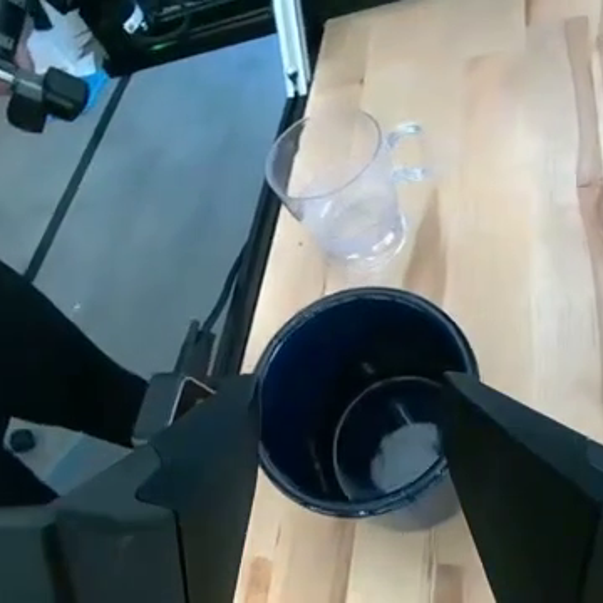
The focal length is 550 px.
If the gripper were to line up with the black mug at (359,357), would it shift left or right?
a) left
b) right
b
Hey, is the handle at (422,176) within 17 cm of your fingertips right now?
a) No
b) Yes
a
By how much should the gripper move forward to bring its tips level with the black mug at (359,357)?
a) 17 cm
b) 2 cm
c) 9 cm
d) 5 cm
a
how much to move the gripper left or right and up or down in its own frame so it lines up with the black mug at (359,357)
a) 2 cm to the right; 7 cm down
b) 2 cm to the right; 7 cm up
a
